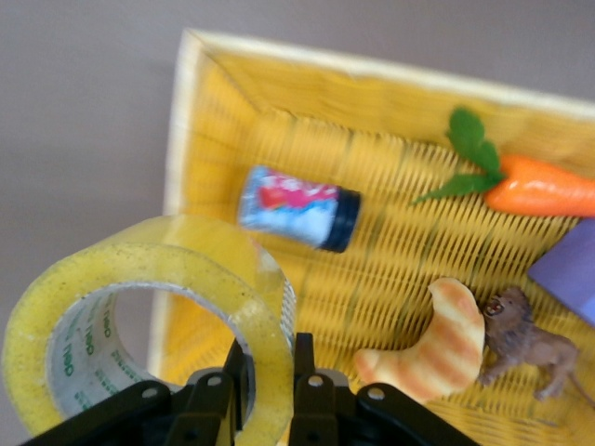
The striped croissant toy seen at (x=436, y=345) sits 0.28 metres from the camera.
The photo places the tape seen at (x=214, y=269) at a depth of 0.12 metres.
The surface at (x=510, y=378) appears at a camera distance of 0.31 metres.
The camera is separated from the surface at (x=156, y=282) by 0.13 metres.
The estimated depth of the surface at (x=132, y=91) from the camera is 0.28 metres.
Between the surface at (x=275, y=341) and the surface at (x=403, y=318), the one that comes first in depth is the surface at (x=275, y=341).
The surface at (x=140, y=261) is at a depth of 0.12 metres.
